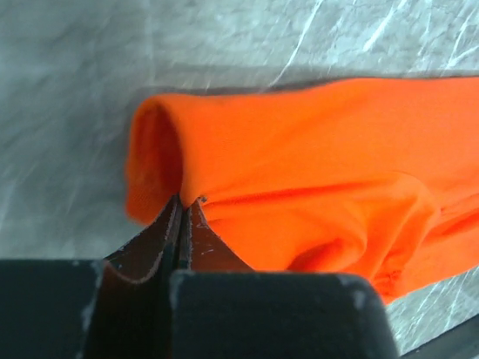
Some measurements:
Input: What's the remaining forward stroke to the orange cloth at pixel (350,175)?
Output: roughly 5.3 centimeters
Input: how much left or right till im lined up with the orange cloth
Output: right by 10.2 centimeters
